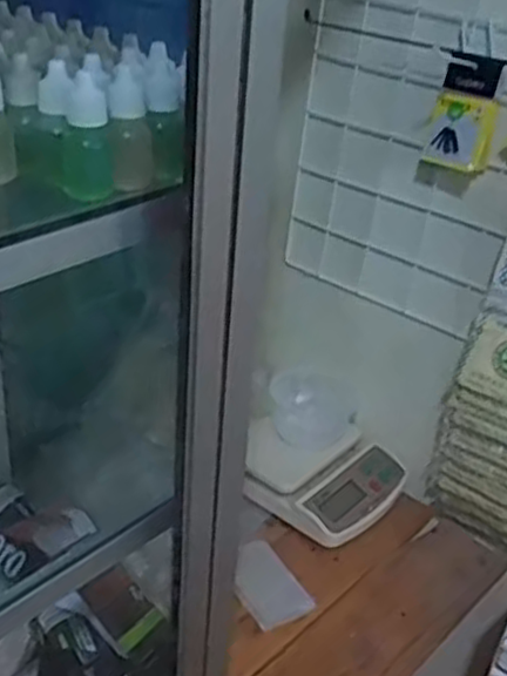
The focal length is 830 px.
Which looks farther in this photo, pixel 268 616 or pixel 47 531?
pixel 268 616

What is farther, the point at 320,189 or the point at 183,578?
the point at 320,189

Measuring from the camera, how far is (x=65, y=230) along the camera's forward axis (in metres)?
0.423

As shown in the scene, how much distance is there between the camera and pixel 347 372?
94.5 cm

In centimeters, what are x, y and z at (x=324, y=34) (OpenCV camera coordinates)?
(6.6, -28.6, 80.4)

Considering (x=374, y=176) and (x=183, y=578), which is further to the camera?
(x=374, y=176)

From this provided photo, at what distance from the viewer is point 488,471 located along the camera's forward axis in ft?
2.770

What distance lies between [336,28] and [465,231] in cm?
22.4

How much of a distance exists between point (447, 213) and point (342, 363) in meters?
0.216

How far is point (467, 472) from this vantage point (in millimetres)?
861

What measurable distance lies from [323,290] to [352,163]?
144 millimetres

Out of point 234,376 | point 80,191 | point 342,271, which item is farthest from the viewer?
point 342,271

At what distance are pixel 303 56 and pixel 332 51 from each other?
0.110 feet

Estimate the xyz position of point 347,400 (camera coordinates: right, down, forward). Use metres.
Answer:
(0.107, 0.072, 0.954)

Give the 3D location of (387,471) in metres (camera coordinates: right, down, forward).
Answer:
(0.150, 0.150, 0.935)

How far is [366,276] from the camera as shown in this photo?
89.2 cm

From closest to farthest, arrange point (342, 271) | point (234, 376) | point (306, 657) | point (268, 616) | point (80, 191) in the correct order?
point (80, 191) → point (234, 376) → point (306, 657) → point (268, 616) → point (342, 271)

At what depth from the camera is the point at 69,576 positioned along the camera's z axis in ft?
1.582

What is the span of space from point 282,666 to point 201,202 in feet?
1.598

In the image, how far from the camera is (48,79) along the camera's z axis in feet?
1.268

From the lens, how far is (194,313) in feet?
1.414

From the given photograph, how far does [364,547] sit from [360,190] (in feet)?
1.195

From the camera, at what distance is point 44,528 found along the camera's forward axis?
60.6cm
